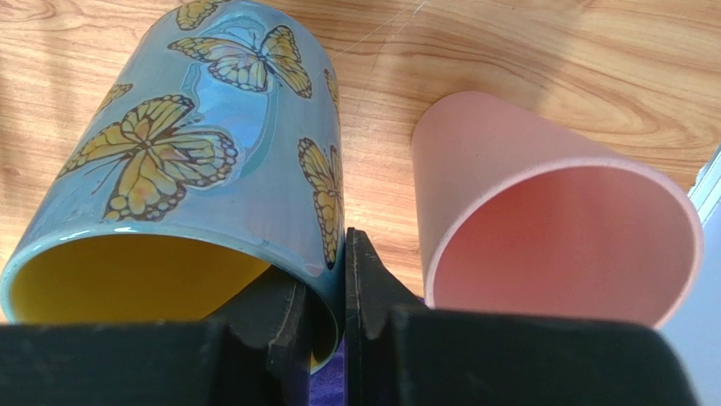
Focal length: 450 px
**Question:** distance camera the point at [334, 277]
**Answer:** 3.9 inches

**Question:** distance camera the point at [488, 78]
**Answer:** 9.8 inches

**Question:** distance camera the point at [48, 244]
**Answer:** 3.4 inches

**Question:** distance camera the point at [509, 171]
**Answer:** 5.4 inches

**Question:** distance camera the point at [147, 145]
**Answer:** 3.9 inches

